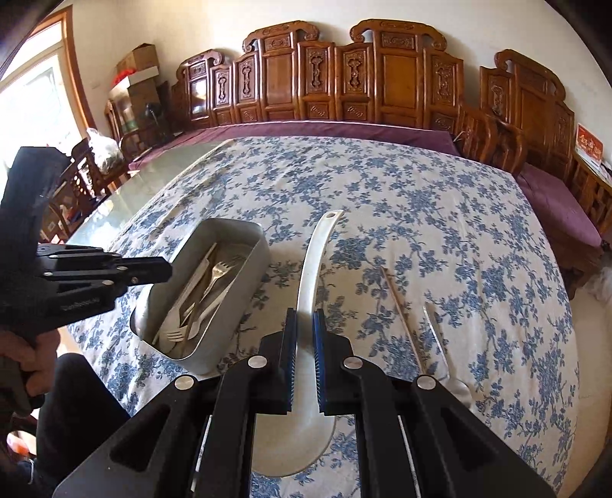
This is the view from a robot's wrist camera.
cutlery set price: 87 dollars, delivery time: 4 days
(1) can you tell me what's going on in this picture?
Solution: black gripper jaws are reaching toward a large white spoon on a table with a floral cloth, with a grey utensil tray beside it and carved wooden seats behind.
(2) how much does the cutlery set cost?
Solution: the cutlery set costs 87 dollars.
(3) How far is the big white spoon near (x=312, y=261) from me, looking through this camera (inches)?
Solution: 5.3
(4) At what distance from the camera does the tray near (x=208, y=358) appear (inches)?
Solution: 8.7
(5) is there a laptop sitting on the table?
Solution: no, there's no laptop on the table.
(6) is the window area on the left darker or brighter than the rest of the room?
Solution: it's brighter, with the glass looking washed out.
(7) Depth estimate for the blue-flowered tablecloth near (x=420, y=191), please. Use inches.
Solution: 16.7
